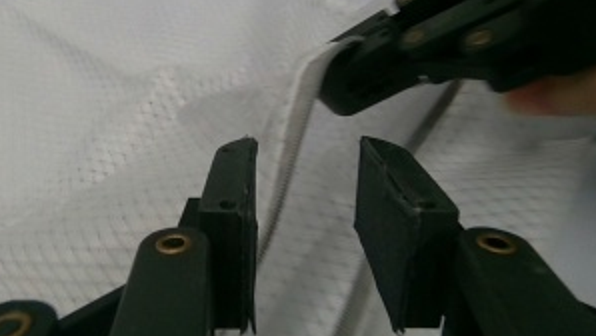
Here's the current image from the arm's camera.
Q: Is the point at (x=571, y=209) nearer the camera than the point at (x=45, y=291) is?
A: no
Q: Tell me how far into the scene the point at (x=539, y=201) sits, measured from the camera. Use centimetres.
A: 19
Q: distance camera the point at (x=327, y=309)
Use centimetres.
A: 16
Q: Please report the distance between the lens and the point at (x=463, y=135). Use centimetres.
A: 21
Q: For the point at (x=523, y=257) and the point at (x=359, y=297), which is farther from the camera?
A: point at (x=359, y=297)
Q: How far is the point at (x=571, y=209) located from the point at (x=523, y=257)? Use centimetres.
A: 15
